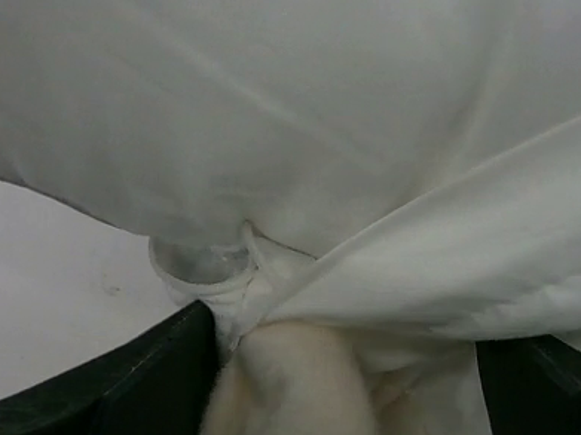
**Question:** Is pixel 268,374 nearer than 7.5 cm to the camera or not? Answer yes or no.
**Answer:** No.

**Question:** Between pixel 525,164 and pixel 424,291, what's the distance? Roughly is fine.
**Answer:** My estimate is 3 cm.

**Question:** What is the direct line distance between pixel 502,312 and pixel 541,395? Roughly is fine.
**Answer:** approx 2 cm

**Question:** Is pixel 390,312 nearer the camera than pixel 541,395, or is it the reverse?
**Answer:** That's pixel 541,395.

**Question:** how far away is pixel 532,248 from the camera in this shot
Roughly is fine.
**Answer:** Pixel 532,248 sits about 11 cm away.

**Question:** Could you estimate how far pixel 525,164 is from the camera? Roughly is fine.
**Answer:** 11 cm, roughly.

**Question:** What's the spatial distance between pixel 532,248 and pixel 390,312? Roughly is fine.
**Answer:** I get 3 cm.

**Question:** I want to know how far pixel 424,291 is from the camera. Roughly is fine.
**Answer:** Its depth is about 11 cm.

